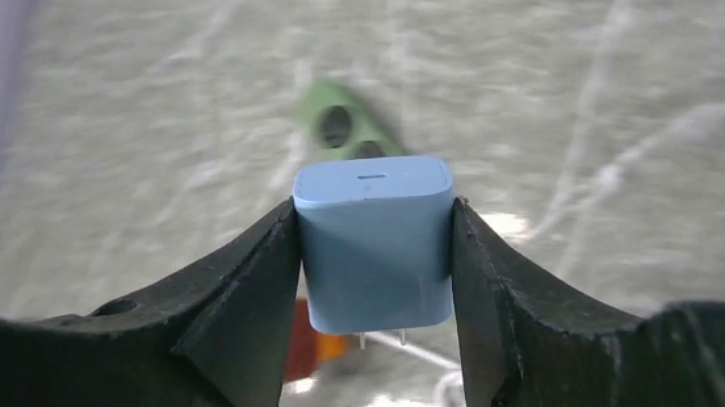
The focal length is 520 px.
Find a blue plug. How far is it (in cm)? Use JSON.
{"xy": [376, 215], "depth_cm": 13.3}
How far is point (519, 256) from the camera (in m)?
0.100
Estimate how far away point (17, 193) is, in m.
0.641
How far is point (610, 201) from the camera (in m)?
0.355
